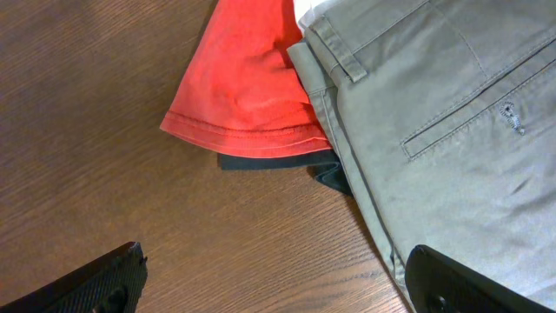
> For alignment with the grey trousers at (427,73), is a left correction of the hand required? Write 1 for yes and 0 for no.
0
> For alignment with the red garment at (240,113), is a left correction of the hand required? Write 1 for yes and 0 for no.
1
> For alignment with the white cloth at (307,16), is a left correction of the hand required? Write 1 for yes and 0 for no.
0
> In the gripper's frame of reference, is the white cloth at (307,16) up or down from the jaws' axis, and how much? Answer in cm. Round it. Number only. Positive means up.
8
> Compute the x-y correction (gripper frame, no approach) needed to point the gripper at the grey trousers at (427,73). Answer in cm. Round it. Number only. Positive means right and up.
(10, 4)
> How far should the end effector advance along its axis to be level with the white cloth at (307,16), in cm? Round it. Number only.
15
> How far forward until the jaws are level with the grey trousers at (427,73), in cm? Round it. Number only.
12
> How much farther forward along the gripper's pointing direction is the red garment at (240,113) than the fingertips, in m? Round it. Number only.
0.14
